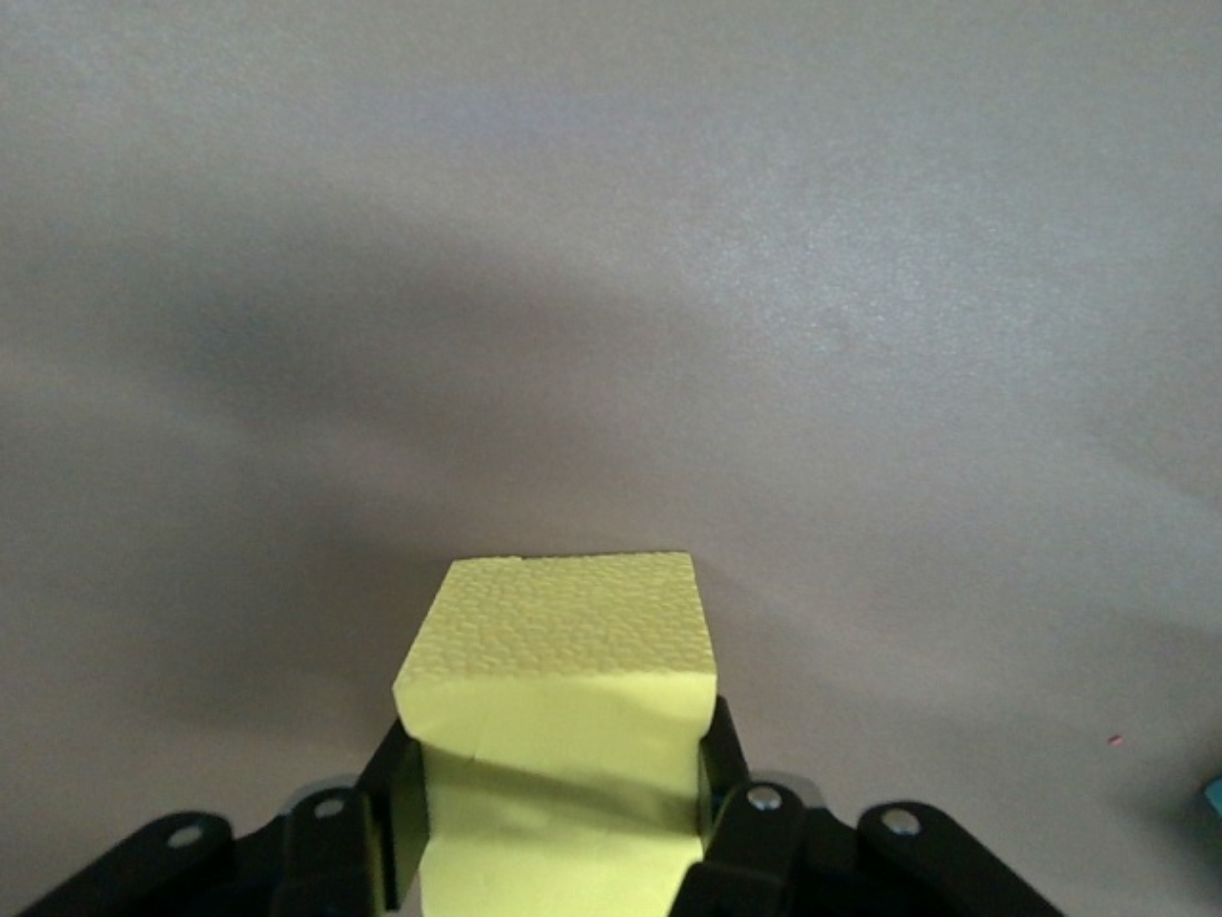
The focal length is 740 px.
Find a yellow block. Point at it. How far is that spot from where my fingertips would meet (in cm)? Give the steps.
Where the fingertips would meet: at (566, 730), depth: about 16.4 cm
Yellow block: at (558, 679), depth: about 12.8 cm
Forward = object depth - fingertip depth = 12.8 - 16.4 = -3.6 cm
Right of the fingertips: about 0.1 cm
Down from the fingertips: about -2.2 cm
Straight-line distance = sqrt(forward^2 + right^2 + down^2) = sqrt((-3.6)^2 + 0.1^2 + (-2.2)^2) = 4.2 cm
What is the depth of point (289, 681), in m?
0.195
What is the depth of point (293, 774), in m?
0.202
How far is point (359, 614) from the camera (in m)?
0.191
